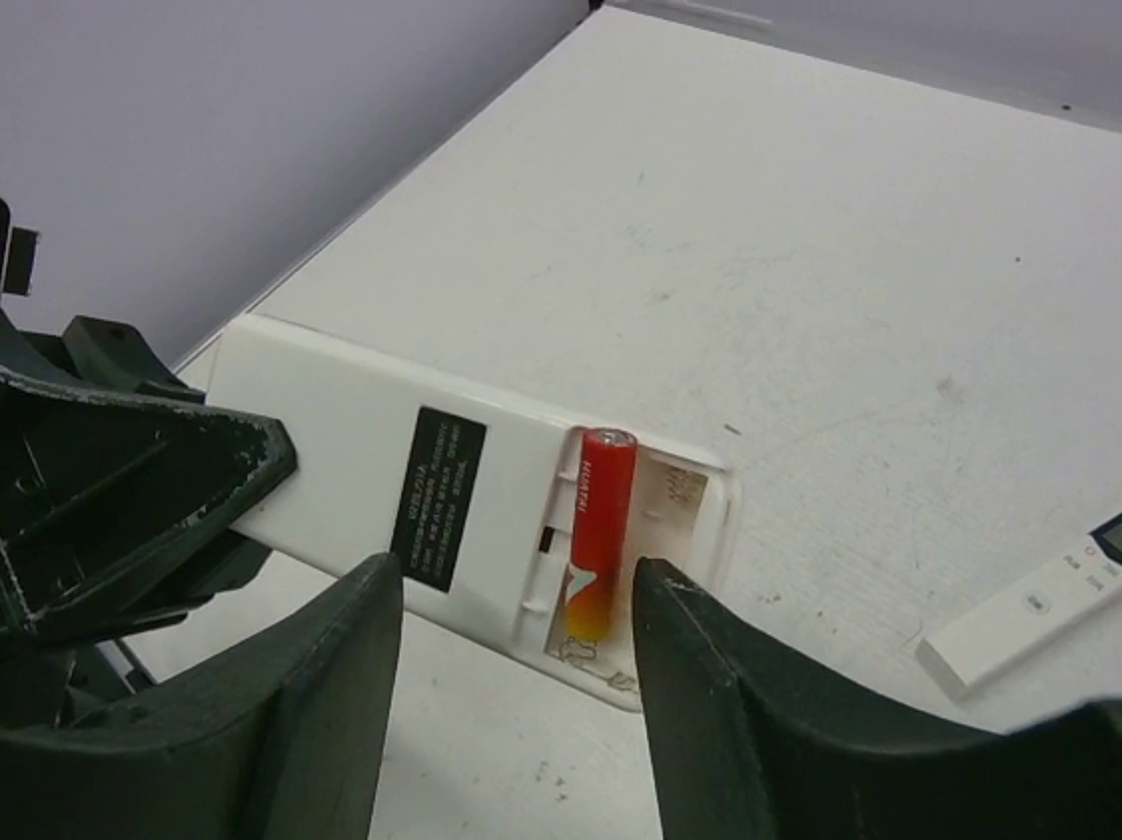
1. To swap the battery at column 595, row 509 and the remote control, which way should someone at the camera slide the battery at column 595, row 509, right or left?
left
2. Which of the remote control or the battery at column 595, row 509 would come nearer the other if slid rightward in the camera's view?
the remote control
